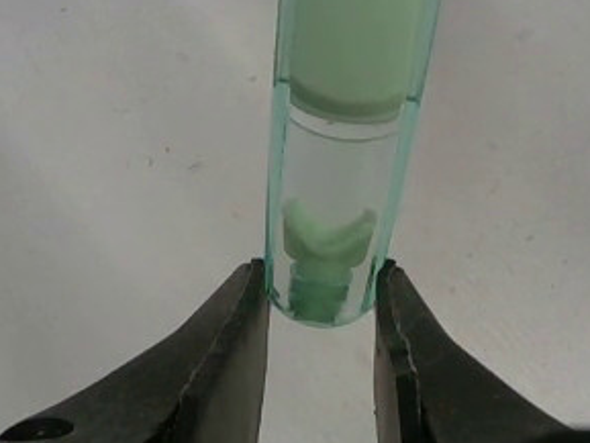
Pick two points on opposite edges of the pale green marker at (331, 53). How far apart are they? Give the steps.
True size ~ 2.6 cm
Opposite edges: (277, 44), (425, 71)
Size in pixels = sqrt((425 - 277)**2 + (71 - 44)**2) = 150 px
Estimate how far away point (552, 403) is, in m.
0.308
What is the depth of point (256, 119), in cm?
33.3
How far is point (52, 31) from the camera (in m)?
0.340
